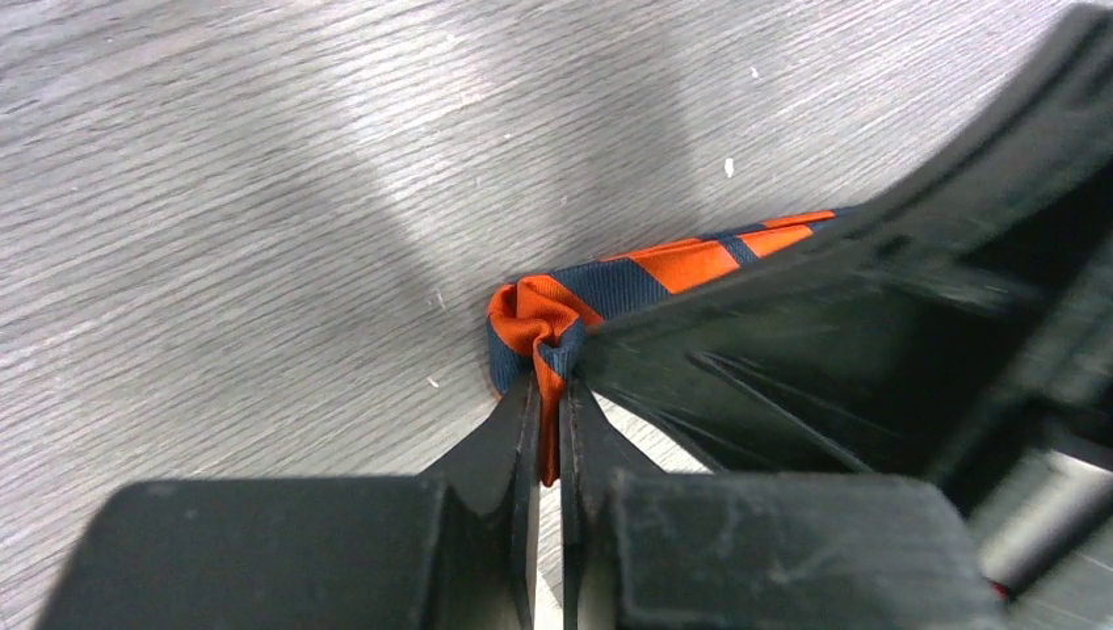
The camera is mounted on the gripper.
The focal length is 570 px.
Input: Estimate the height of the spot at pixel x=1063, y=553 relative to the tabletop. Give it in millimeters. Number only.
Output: 114
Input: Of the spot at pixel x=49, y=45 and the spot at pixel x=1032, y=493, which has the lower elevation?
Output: spot at pixel x=49, y=45
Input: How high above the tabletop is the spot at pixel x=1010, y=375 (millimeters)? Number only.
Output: 104
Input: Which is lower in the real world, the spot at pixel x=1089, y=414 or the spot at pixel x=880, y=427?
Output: spot at pixel x=880, y=427
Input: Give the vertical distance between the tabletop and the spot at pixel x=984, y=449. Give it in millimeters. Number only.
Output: 102
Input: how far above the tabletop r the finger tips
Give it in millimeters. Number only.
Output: 17
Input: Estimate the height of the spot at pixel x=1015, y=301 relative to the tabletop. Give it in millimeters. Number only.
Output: 101
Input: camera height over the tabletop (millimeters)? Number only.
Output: 139
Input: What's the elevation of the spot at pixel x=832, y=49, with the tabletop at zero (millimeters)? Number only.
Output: 0
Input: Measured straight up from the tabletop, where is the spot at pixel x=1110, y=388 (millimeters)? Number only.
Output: 112
